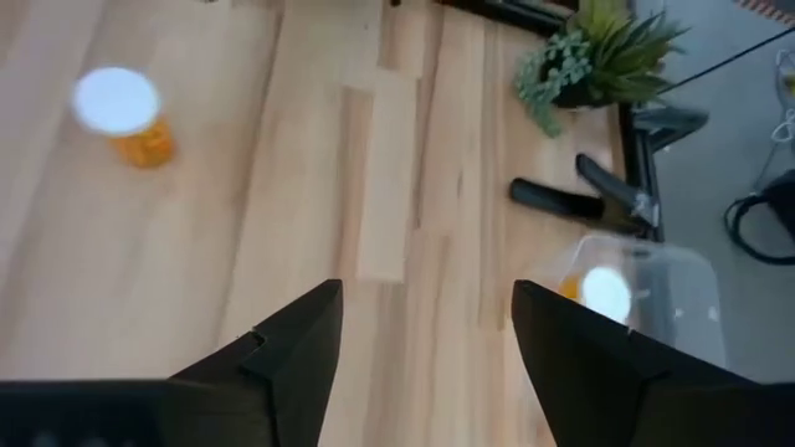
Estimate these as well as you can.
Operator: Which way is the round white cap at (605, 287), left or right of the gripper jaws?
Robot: right
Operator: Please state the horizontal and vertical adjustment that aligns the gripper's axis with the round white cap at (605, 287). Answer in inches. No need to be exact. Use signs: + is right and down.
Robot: [6, 4]
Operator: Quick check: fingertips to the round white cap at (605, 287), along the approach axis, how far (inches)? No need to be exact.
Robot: 7
